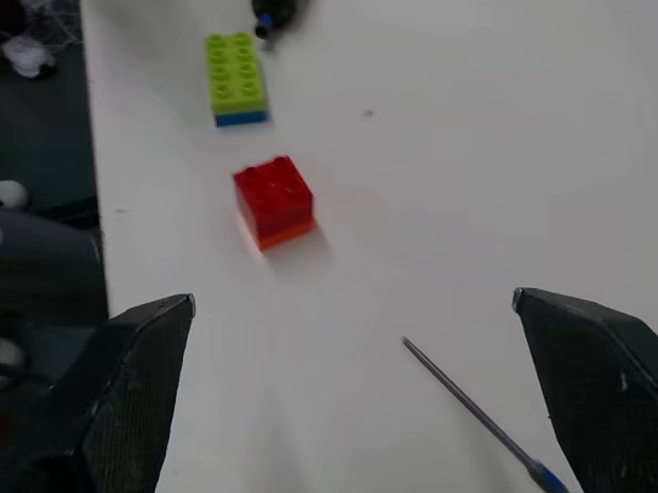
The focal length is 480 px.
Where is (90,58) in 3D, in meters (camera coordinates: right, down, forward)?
(-0.160, -0.126, 0.316)

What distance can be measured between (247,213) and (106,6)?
0.735 ft

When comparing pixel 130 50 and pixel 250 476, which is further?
pixel 130 50

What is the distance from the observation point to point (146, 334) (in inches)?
2.94

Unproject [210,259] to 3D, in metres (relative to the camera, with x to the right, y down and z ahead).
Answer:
(-0.061, 0.007, 0.244)

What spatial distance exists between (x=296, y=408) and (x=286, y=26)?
0.266 metres

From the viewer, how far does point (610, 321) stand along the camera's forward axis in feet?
0.249

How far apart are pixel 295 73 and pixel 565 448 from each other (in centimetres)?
28.6

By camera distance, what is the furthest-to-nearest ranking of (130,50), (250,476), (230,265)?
(130,50) > (230,265) > (250,476)

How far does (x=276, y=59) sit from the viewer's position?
32.5 centimetres

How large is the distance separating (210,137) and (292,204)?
0.086 meters

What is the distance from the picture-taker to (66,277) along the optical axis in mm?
431

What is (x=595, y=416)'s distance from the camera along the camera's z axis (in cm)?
7.5

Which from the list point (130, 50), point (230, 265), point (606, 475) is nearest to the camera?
point (606, 475)

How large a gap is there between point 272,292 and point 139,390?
0.165 meters

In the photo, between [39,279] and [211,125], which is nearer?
[211,125]

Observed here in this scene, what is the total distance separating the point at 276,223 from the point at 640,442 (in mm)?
191

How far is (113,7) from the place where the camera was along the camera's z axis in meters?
0.344

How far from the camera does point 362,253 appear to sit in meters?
0.250

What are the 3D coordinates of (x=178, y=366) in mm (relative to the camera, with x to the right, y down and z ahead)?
(-29, 23, 91)

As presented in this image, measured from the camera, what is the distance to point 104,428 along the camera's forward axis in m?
0.059

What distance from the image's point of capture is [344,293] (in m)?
0.238

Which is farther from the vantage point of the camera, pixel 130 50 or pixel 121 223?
pixel 130 50
